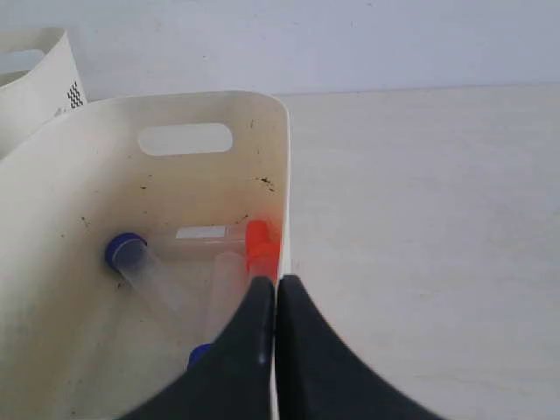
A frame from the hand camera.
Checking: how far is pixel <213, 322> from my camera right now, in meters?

0.329 meters

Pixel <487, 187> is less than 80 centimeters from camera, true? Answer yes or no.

yes

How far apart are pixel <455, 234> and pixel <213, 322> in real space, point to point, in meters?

0.220 meters

